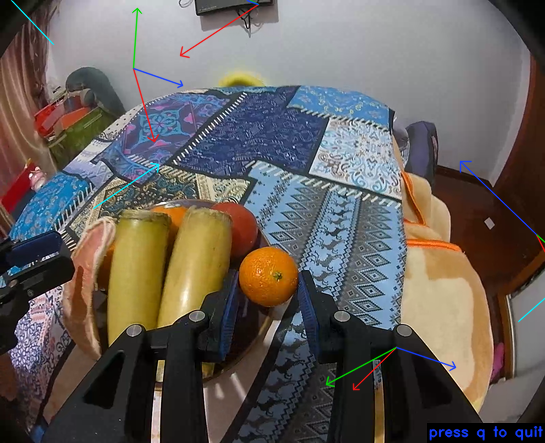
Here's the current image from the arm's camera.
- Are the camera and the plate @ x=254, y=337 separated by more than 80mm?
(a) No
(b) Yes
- b
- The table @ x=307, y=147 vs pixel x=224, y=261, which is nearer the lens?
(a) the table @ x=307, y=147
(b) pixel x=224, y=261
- b
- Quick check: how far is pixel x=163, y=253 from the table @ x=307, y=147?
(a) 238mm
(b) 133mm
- a
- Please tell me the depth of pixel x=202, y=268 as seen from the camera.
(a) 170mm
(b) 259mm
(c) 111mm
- c
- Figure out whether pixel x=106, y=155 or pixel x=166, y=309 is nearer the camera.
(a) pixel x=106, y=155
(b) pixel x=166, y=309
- b
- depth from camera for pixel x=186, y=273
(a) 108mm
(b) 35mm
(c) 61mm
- a
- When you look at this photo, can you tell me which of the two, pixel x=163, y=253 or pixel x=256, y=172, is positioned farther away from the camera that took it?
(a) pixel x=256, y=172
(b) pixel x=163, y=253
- a
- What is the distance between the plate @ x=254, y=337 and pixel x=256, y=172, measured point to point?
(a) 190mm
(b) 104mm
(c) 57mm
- a
